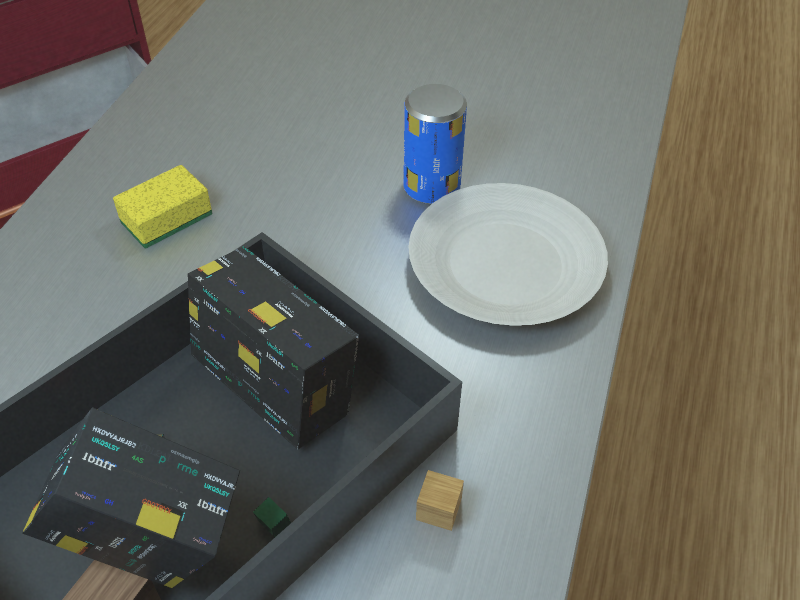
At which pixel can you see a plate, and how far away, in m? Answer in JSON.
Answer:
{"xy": [508, 254], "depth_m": 0.941}

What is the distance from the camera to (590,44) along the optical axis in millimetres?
1215

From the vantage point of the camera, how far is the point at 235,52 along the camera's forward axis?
119.5 cm

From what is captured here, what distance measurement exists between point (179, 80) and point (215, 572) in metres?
0.69

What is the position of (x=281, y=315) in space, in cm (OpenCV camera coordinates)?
(-10.1, 1.3, 74.5)

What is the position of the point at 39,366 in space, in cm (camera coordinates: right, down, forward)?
(-34.7, 6.4, 84.3)

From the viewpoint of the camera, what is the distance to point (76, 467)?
1.904ft

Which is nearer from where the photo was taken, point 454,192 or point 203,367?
point 203,367

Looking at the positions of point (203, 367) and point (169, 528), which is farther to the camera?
point (203, 367)

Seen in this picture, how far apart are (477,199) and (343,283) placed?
0.18 m

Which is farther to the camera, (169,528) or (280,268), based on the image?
(280,268)

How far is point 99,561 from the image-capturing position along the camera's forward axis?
0.64 m

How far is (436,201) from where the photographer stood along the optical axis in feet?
3.17

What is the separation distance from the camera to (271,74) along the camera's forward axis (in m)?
1.16

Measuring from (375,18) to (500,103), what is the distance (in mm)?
258

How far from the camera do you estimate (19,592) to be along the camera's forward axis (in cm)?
69.3

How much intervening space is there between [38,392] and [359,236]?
0.37 m

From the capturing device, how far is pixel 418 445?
747mm
